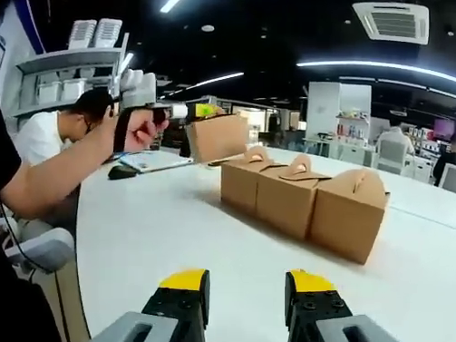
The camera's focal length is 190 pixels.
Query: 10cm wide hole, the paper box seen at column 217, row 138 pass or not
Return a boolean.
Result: True
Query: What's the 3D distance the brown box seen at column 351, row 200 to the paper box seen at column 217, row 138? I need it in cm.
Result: 26cm.
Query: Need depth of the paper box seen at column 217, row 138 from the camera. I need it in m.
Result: 0.36m.
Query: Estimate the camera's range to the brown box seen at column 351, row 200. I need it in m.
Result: 0.21m.
